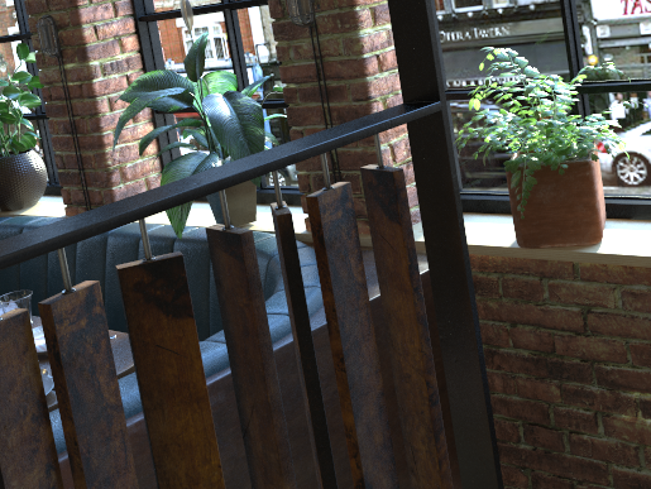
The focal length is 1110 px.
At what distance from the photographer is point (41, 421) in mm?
889

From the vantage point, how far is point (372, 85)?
304 cm

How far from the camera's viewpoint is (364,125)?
116 centimetres

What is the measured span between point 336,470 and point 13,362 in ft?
6.07

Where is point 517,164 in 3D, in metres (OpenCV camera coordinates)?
(0.46, -0.19, 2.74)

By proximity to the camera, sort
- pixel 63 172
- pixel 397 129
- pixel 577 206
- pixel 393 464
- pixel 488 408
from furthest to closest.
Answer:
pixel 63 172 → pixel 397 129 → pixel 577 206 → pixel 488 408 → pixel 393 464

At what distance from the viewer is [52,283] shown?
3919 millimetres

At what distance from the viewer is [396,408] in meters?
2.80

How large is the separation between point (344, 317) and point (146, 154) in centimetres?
295

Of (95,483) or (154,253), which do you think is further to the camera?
(154,253)

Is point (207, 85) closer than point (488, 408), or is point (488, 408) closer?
point (488, 408)

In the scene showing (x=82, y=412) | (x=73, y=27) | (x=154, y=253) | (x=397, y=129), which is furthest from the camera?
(x=73, y=27)

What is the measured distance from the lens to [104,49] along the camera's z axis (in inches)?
151

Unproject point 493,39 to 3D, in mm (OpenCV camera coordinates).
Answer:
(455, -558, 3071)

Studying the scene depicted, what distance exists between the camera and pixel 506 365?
3.01 meters

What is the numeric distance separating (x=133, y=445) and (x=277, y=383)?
3.93ft

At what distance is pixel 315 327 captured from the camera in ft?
8.43

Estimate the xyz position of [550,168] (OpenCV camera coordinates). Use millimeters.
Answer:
(530, -184, 2734)

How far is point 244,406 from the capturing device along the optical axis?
1091 mm

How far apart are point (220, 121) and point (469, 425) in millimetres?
1959

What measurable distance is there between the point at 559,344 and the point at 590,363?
0.27ft

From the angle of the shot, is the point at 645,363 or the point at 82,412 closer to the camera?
the point at 82,412

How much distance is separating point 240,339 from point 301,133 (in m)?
2.21
